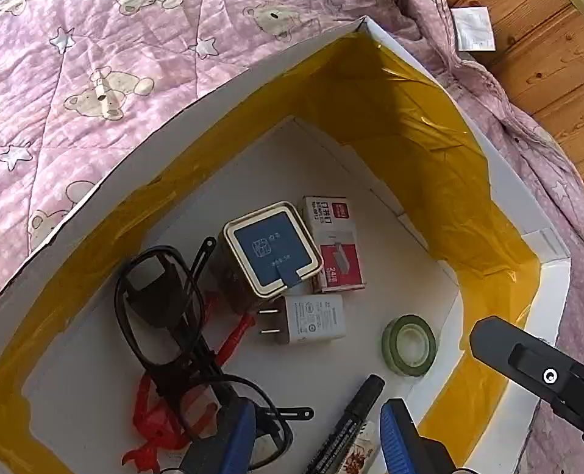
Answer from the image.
[request] What is the depth value of pixel (324, 152)?
[reply] 11.9 inches
[request] What's the spatial distance between pixel (413, 121) and pixel (566, 352)?
[reply] 14.7 inches
[request] Tell me the distance from the camera to pixel (566, 352).
[reply] 14.6 inches
[request] Please give distance of pixel (43, 109) from pixel (261, 70).
[reply] 7.5 inches
[request] Where along the depth axis is pixel (413, 121), counting from the camera?
[reply] 9.5 inches
[request] What is the depth value of pixel (546, 422)?
[reply] 12.5 inches
